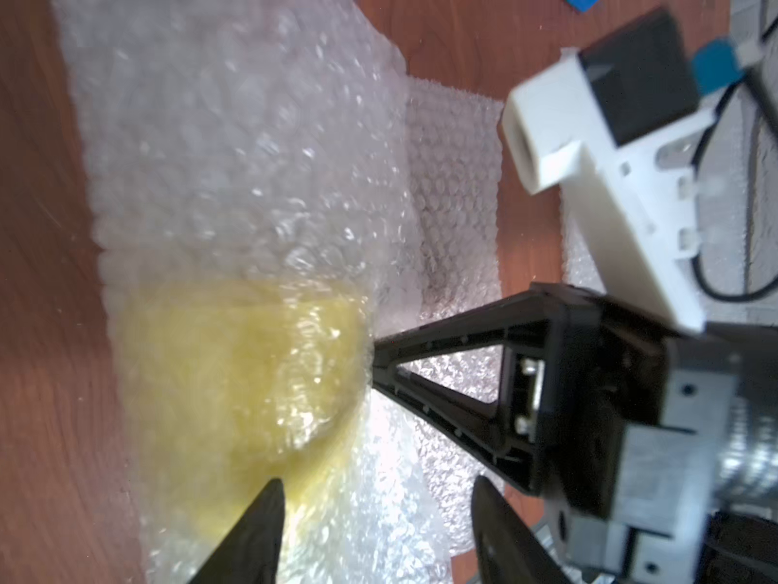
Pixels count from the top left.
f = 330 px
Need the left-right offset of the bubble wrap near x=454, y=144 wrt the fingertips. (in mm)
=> 46 mm right.
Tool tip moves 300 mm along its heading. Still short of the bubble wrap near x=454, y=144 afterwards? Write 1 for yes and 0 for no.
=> 0
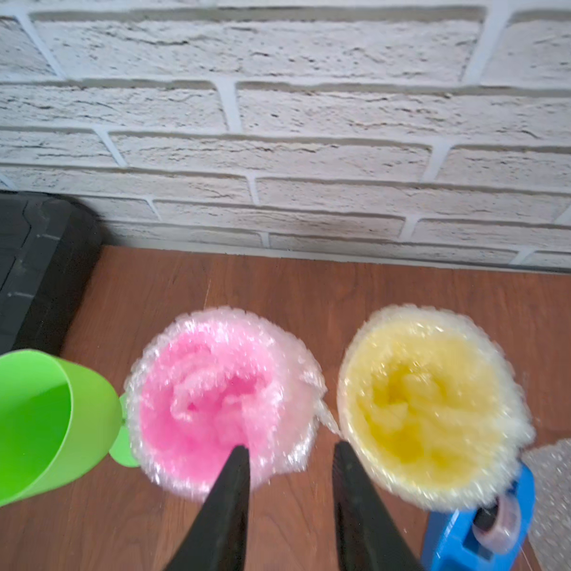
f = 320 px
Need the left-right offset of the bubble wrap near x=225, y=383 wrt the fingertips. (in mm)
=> 45 mm left.
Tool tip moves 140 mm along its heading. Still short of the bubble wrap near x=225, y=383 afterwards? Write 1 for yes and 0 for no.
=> 0
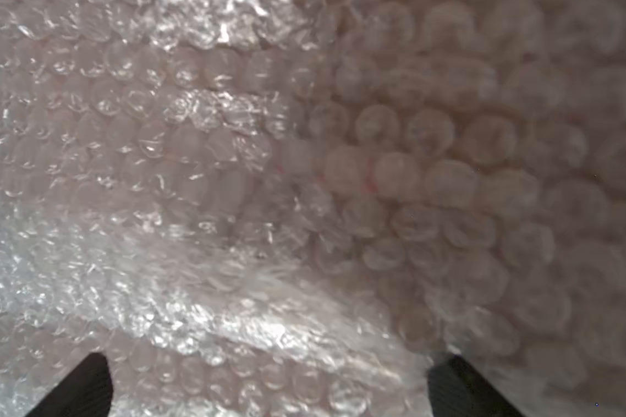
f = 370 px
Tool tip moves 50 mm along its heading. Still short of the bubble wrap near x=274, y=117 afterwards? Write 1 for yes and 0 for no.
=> 0
